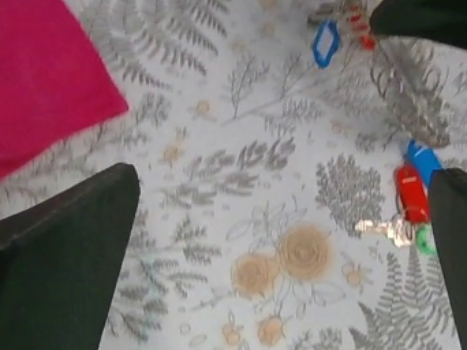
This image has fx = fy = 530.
- When the red-tagged key at (x=410, y=187) is dragged toward the photo's centre, which side of it leads, left or right?
- Left
- Which side of centre, right or left, is the only one the red-tagged key at (x=410, y=187) is absent from?
- Left
